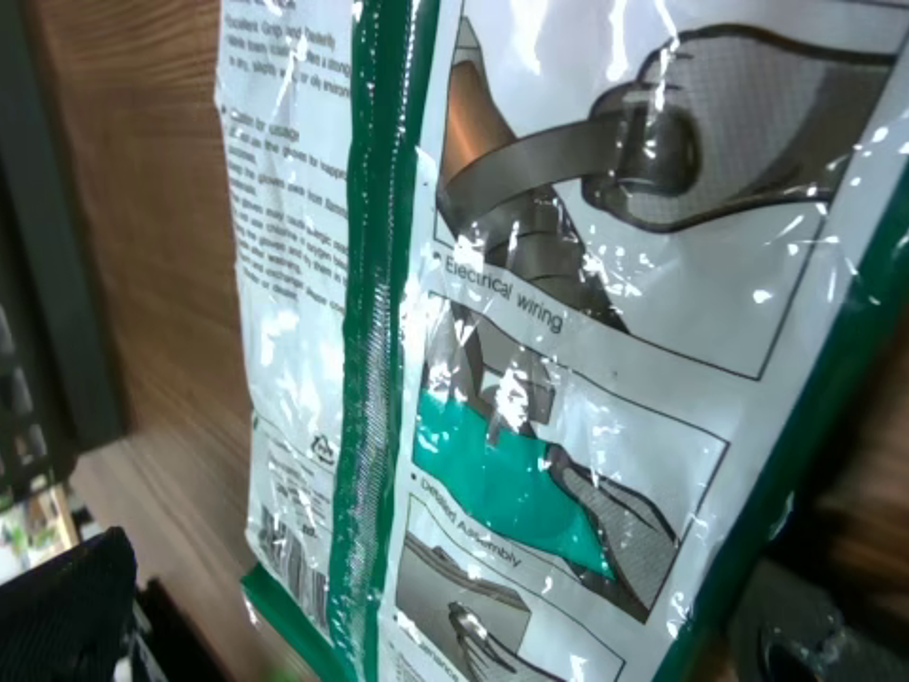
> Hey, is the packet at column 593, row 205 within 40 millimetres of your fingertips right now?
no
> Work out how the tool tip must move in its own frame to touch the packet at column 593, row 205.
right 21 millimetres, up 54 millimetres and forward 8 millimetres
